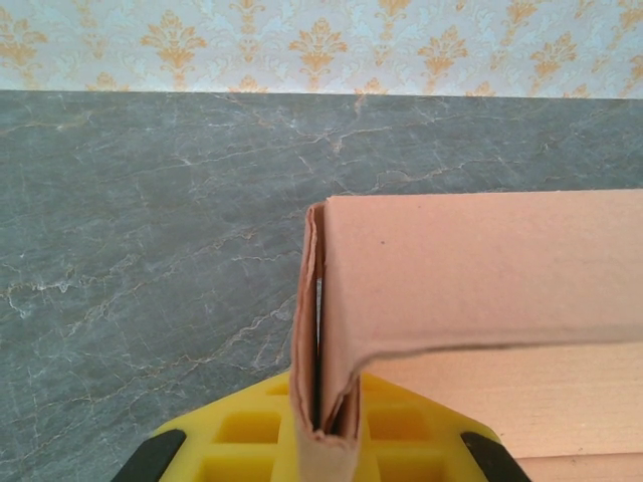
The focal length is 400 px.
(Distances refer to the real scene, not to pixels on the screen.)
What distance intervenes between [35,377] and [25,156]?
19.2cm

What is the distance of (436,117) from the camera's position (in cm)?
42.3

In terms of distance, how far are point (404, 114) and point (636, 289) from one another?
1.292ft

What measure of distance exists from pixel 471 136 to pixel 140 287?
34.8 centimetres

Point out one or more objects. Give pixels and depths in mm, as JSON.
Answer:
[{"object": "back panel", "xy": [482, 271], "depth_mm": 57}]

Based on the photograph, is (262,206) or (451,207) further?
(262,206)

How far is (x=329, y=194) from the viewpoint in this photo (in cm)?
33.6

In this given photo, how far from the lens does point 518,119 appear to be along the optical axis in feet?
1.448

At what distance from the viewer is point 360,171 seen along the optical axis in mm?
359

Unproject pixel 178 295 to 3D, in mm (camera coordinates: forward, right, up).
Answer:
(264, -93, -36)

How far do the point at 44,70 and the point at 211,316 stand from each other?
310 millimetres

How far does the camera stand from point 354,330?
5.1 centimetres

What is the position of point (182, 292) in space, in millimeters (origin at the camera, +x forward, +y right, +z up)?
(265, -90, -34)

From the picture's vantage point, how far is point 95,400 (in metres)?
0.220

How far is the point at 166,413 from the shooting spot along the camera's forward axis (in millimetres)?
221

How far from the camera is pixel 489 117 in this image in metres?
0.437

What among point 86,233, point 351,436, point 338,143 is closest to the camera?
point 351,436

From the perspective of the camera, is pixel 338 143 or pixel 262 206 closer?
pixel 262 206
